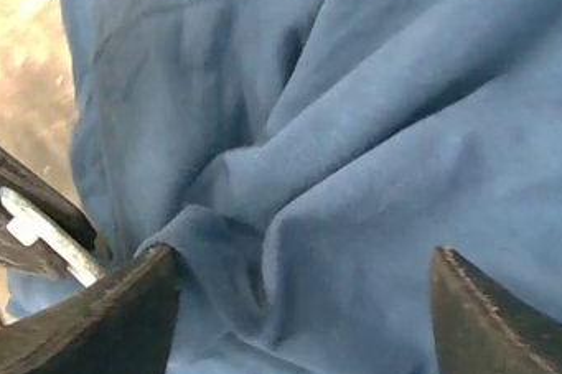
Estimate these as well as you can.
Gripper pointing at the clothing with under 40 millimetres of offset from its axis? Yes or no?

no

How far is it, along the gripper's heading, from the fingertips to the clothing? No need to be exact. Answer in a sentence.

Projected onto the approach axis, the distance from the fingertips to the clothing comes to 67 millimetres.

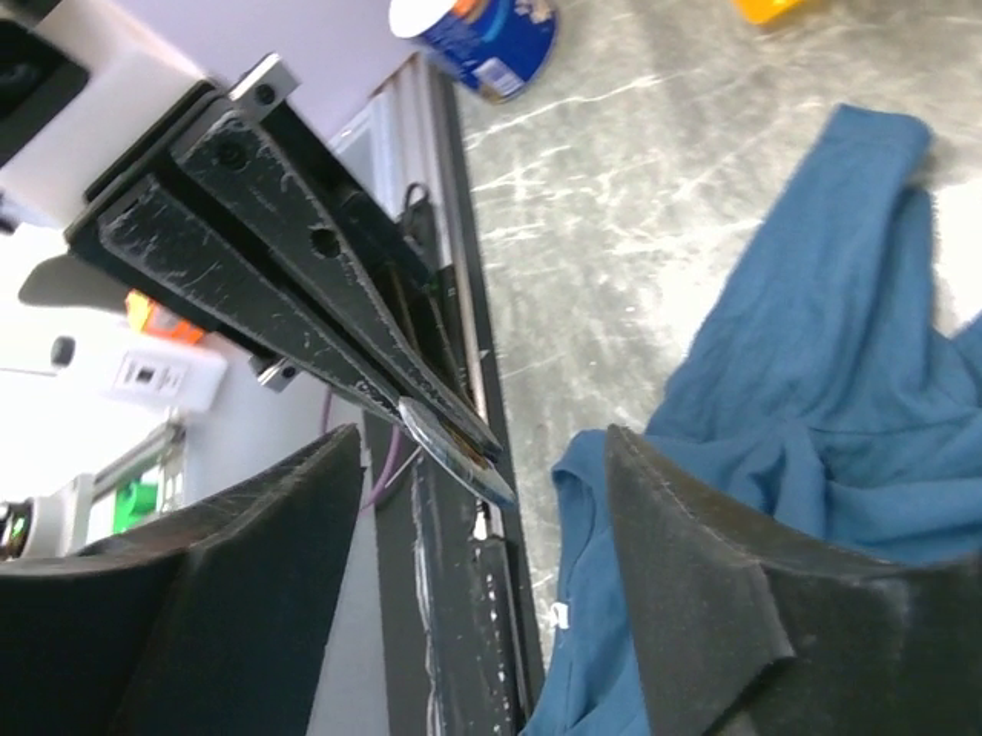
How far is it, along the gripper's heading, from the fingertips to the clothing? No need to be exact. Answer in a sentence.

Projected onto the approach axis, the distance from the fingertips to the clothing comes to 92 millimetres.

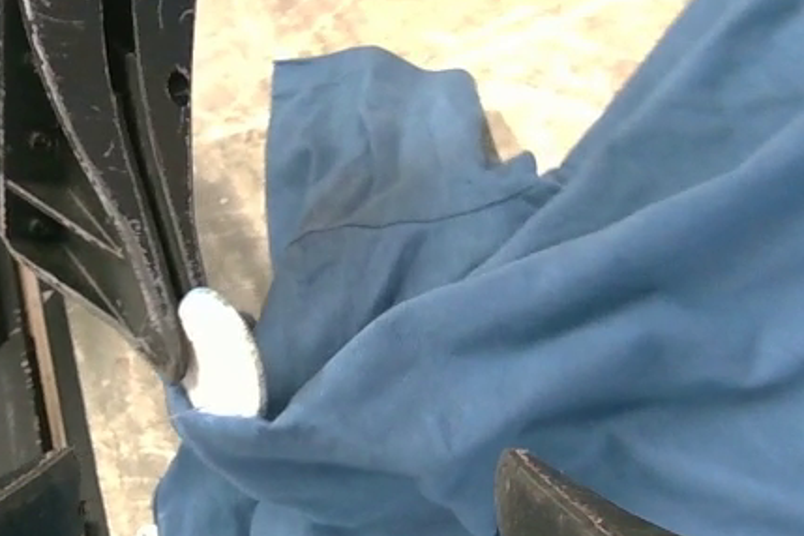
How far is it, along the gripper's heading, from the fingertips to the cloth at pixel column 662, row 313? No need to be exact. Answer in a sentence.

Projected onto the approach axis, the distance from the fingertips to the cloth comes to 106 millimetres.

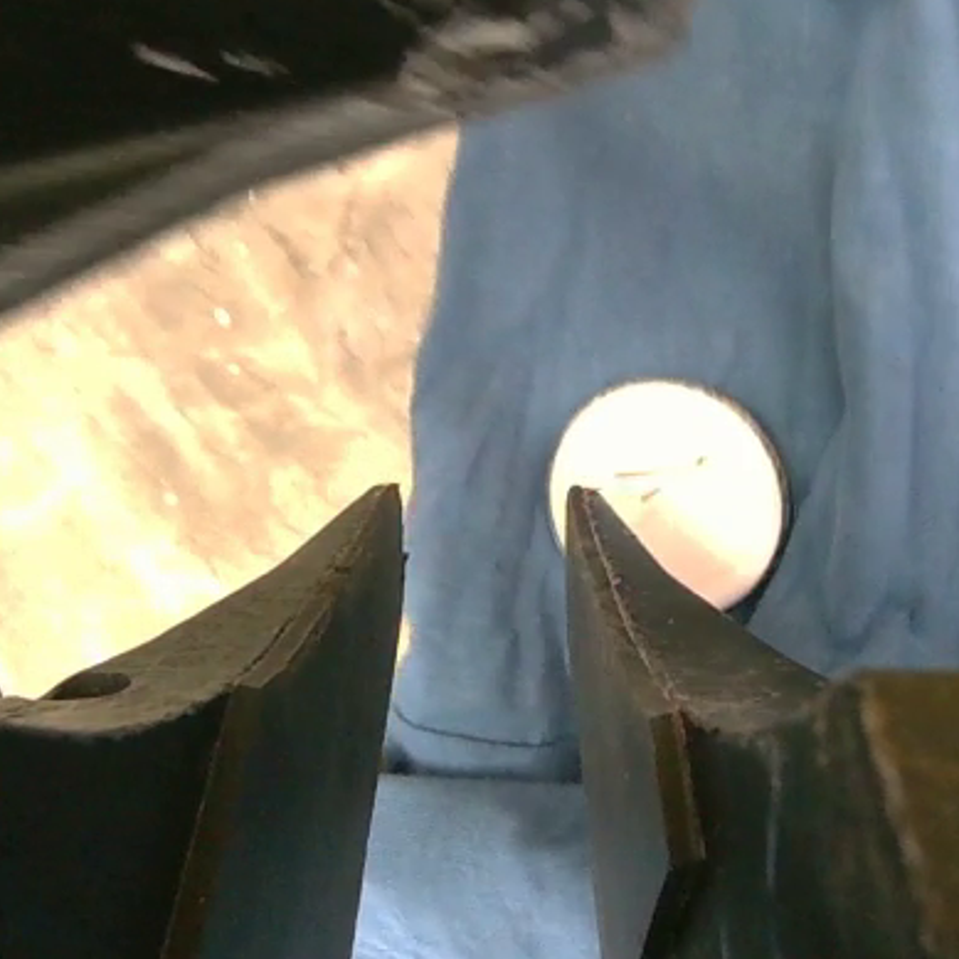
How far is it, along the gripper's heading, from the fingertips to the clothing? No need to be exact. Answer in a sentence.

Projected onto the approach axis, the distance from the fingertips to the clothing comes to 22 millimetres.

